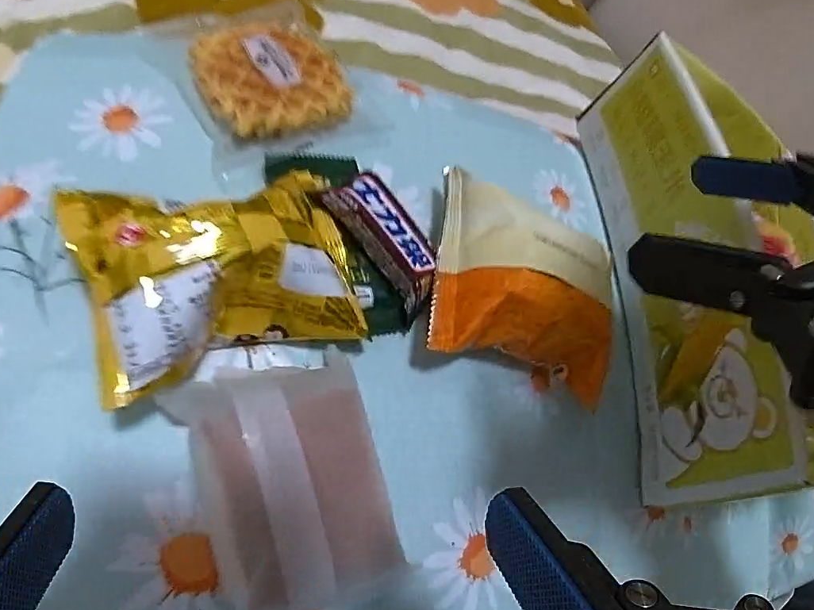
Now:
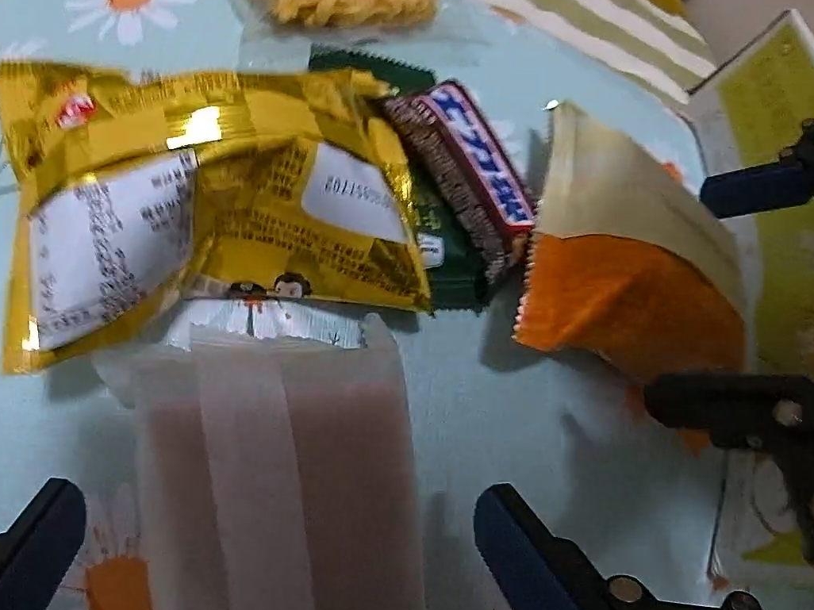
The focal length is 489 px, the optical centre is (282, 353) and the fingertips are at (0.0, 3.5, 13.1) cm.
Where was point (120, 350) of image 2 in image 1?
[169, 387]
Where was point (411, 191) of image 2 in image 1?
[346, 258]
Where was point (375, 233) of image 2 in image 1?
[326, 293]
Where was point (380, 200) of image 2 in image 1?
[328, 272]
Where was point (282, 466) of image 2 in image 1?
[293, 450]
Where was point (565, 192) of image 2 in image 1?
[456, 239]
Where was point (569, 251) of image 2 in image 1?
[461, 282]
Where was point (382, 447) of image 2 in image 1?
[351, 430]
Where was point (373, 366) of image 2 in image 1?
[336, 378]
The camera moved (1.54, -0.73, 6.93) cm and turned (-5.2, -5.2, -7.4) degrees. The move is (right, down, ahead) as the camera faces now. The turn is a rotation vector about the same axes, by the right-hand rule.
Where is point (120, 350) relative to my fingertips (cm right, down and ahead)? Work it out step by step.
Same point in image 1: (169, 387)
Lens distortion: small
Without the rotation = (169, 387) rotated by (5.2, 5.2, 7.4) degrees = (214, 331)
Shift in x = 214 - 120 = 94 px
Pixels from centre = 214 - 282 = -68 px
Depth = (focal length * move right - pixels from centre * move ahead) / shift = (489 * 1.54 - (-68) * 6.93) / 94 = (753.06 - (-471.24)) / 94 = 1224.3 / 94 = 13.0 cm
Right of the camera ~ -4.5 cm
Down from the camera ~ -0.1 cm
From the fingertips = (right, down, depth) - fingertips = (-4.5, -0.1, 13.0) - (0.0, 3.5, 13.1) = (-4.5, -3.6, -0.1) cm
Between the fingers? no
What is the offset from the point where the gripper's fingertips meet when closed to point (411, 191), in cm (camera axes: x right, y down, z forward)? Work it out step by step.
Same point in image 1: (346, 258)
Lens distortion: too large to triangulate
Depth ~ 14.8 cm
Right of the camera ~ 4.2 cm
Down from the camera ~ -5.2 cm
From the fingertips = (right, down, depth) - fingertips = (4.2, -5.2, 14.8) - (0.0, 3.5, 13.1) = (4.2, -8.7, 1.7) cm
Between the fingers? no
